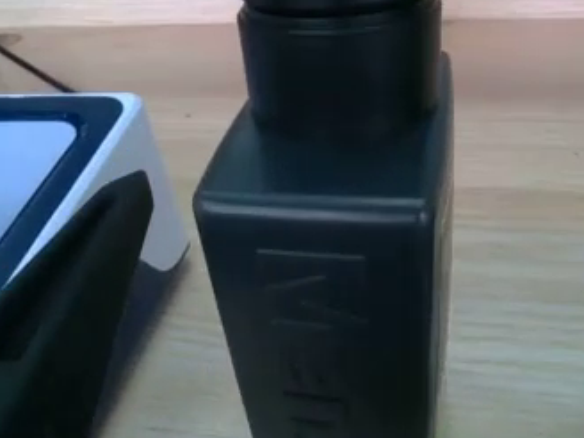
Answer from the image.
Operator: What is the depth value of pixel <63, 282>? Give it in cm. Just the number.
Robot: 9.2
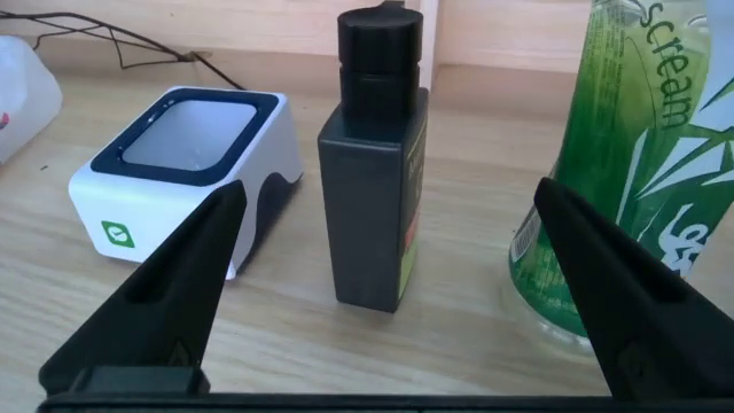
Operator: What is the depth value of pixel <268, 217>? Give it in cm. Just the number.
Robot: 24.0
